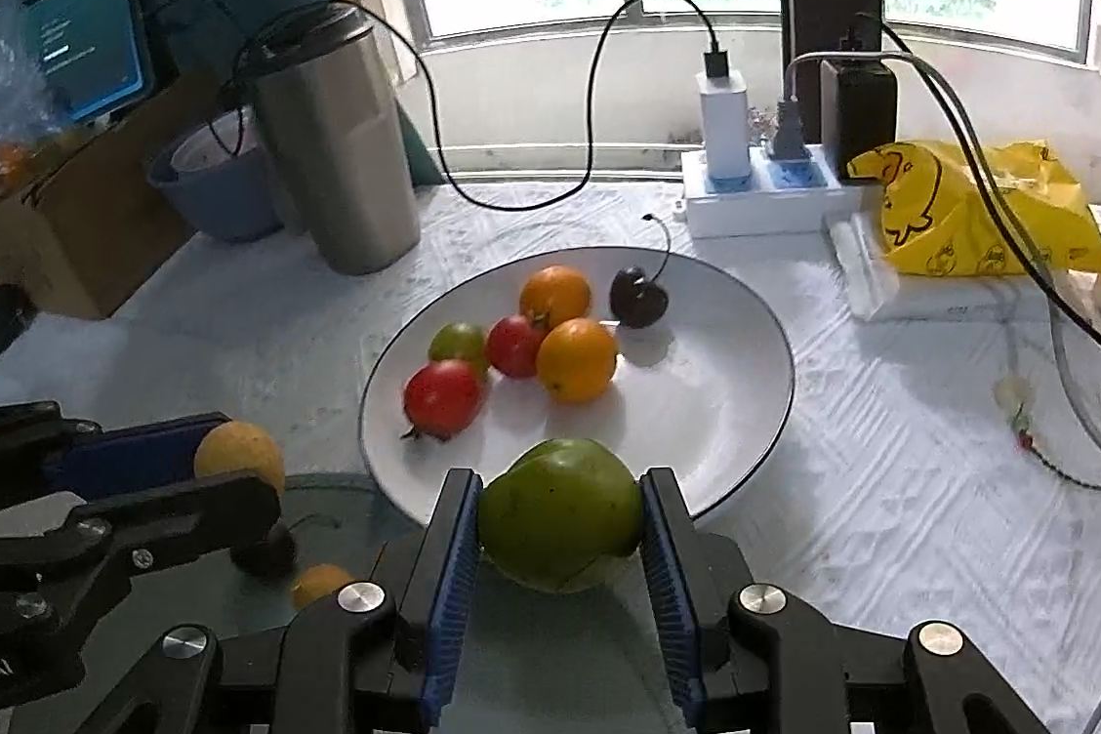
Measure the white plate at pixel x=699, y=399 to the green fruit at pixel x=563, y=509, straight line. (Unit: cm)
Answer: around 15.2cm
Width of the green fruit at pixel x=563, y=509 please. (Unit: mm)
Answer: around 32mm
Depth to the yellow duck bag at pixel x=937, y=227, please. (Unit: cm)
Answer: around 23.2cm
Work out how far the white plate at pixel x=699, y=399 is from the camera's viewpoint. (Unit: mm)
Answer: around 245mm
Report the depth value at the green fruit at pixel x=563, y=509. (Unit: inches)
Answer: around 4.1in
